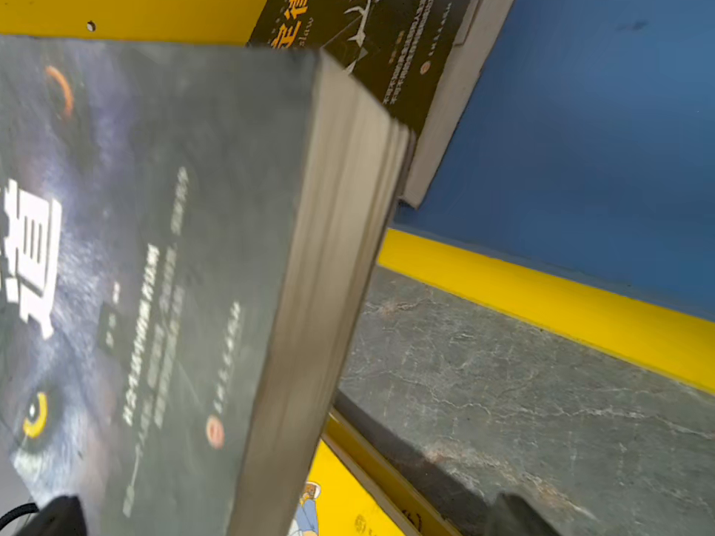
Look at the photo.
**Looking at the picture, is the black book at pixel (166, 189) to the right or to the left of the fingertips?
A: left
B: right**
A: left

**Would going 0.08 m forward leave the gripper's fingertips short of the black book at pixel (166, 189)?
A: Yes
B: No**
B: No

